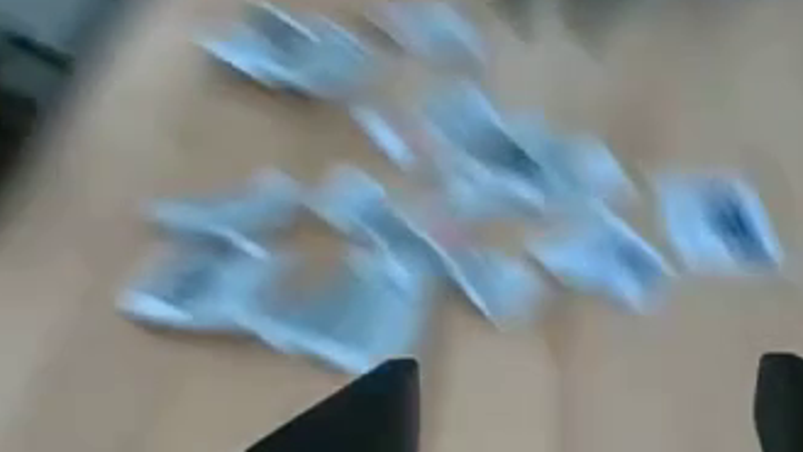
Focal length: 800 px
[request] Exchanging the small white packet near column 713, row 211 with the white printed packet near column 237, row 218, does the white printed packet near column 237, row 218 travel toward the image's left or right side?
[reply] right
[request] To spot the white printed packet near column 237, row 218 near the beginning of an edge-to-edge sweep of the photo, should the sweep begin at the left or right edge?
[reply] left
